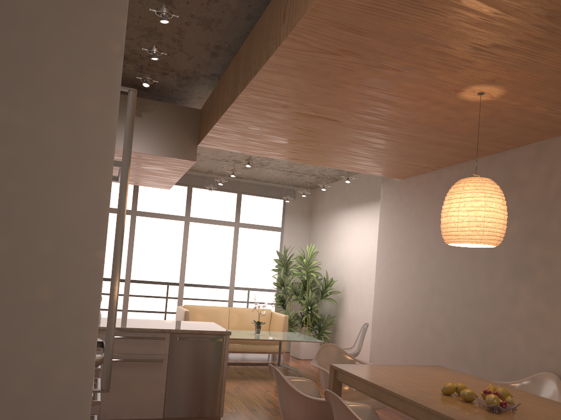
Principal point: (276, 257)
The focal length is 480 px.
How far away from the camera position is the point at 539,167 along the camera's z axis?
4.15m

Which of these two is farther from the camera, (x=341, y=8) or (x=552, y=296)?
(x=552, y=296)

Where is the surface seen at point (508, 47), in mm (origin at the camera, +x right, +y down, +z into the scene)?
(1259, -1137, 2625)

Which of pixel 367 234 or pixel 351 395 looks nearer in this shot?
pixel 351 395

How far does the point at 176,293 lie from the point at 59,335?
876 cm

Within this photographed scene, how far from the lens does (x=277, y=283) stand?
31.0ft

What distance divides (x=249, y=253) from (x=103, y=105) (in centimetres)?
909

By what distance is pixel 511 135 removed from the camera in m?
4.07

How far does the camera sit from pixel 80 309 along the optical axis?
2.95 ft

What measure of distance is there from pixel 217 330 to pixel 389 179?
319cm

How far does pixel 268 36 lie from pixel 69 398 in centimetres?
273

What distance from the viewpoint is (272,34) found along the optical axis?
2.97 m

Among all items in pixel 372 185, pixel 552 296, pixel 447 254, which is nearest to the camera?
pixel 552 296

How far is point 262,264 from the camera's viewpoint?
10096mm

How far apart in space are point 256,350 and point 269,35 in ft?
19.2

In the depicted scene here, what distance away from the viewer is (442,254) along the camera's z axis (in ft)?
17.2

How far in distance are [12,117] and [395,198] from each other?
18.7 feet

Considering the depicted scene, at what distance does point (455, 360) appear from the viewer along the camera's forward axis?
490cm

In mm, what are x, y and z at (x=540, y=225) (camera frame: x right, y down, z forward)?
(2228, -270, 4089)

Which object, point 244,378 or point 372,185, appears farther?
point 372,185

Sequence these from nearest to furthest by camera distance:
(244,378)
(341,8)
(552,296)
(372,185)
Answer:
(341,8) → (552,296) → (244,378) → (372,185)

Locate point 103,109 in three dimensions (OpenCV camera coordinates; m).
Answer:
(-0.33, -0.28, 0.92)

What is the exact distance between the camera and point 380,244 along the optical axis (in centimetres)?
642
